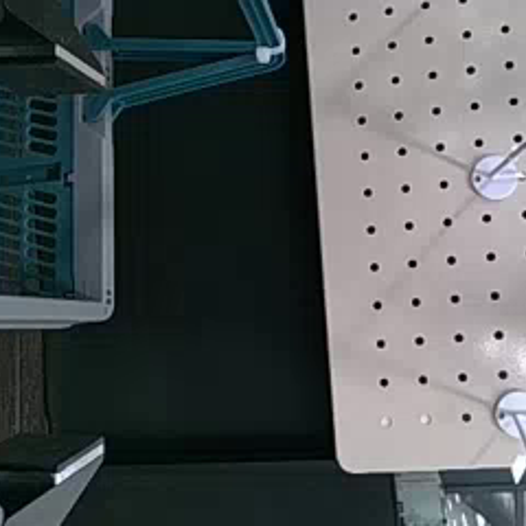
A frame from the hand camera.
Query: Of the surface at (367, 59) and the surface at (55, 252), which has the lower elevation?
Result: surface at (367, 59)
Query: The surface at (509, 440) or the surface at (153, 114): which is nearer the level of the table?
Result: surface at (153, 114)
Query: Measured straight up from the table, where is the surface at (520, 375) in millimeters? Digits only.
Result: 25
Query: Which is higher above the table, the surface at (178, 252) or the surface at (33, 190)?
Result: surface at (33, 190)
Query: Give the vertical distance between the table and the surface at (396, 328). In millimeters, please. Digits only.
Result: 24
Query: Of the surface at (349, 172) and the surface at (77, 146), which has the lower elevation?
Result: surface at (349, 172)
